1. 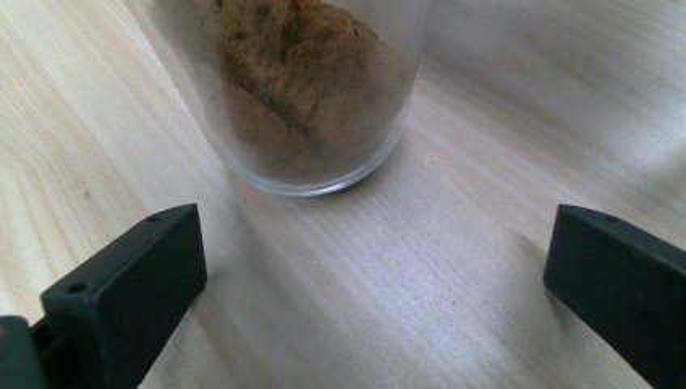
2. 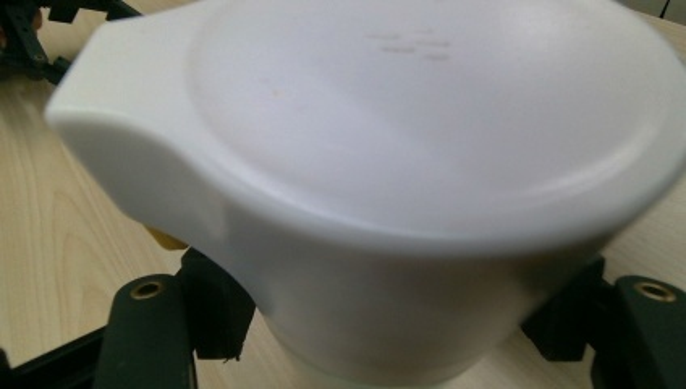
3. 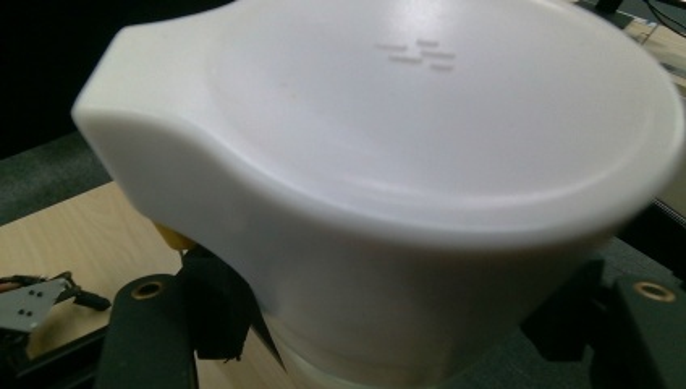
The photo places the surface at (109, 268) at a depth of 0.499 metres.
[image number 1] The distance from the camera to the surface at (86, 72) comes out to 0.165 metres.
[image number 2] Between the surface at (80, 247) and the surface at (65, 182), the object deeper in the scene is the surface at (65, 182).
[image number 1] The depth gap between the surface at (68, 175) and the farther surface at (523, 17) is 0.046 metres.
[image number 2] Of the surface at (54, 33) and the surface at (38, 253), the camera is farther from the surface at (54, 33).
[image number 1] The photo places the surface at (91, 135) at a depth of 0.149 metres.
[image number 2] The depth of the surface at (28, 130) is 0.263 metres.
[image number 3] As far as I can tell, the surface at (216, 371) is 0.435 metres from the camera.
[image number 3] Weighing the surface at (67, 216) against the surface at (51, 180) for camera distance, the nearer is the surface at (67, 216).
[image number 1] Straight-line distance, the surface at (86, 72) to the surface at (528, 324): 0.214 metres.
